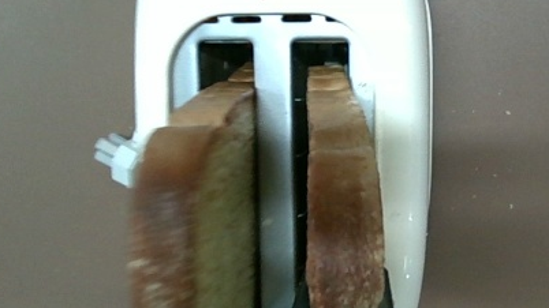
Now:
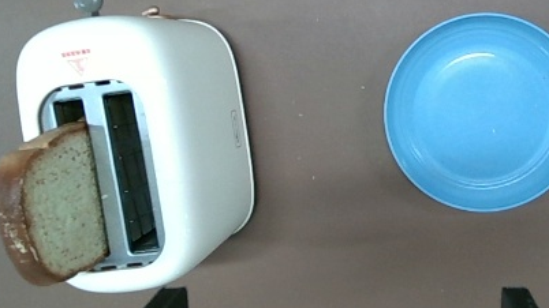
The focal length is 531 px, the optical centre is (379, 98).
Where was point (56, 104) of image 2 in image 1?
[202, 46]
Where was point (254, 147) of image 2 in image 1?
[430, 151]
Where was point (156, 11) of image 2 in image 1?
out of view
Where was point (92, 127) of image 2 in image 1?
[263, 95]
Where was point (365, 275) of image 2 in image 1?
out of view
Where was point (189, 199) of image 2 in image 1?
[418, 246]
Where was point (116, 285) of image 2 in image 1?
out of view
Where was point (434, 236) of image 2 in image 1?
out of view
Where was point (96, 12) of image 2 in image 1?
out of view
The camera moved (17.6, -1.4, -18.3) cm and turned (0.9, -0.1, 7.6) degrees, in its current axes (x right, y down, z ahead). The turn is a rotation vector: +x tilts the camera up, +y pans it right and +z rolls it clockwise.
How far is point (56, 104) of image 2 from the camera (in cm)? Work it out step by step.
In image 1: (202, 46)
Lens distortion: small
Without the rotation = (202, 46) rotated by (-0.9, 0.1, -7.6) degrees = (198, 78)
Shift in x = 198 - 56 = 142 px
Pixels from centre = 198 - 379 = -181 px
Depth = (focal length × move right - pixels from centre × move ahead) / shift = (531 × 17.6 - (-181) × (-18.3)) / 142 = (9345.6 - 3312.3) / 142 = 6033.3 / 142 = 42.5 cm
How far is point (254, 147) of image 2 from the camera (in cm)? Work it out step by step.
In image 1: (430, 151)
Lens distortion: small
Without the rotation = (430, 151) rotated by (-0.9, 0.1, -7.6) degrees = (438, 152)
Shift in x = 438 - 254 = 184 px
Pixels from centre = 438 - 379 = 59 px
Depth = (focal length × move right - pixels from centre × move ahead) / shift = (531 × 17.6 - 59 × (-18.3)) / 184 = (9345.6 - (-1079.7)) / 184 = 10425.3 / 184 = 56.7 cm
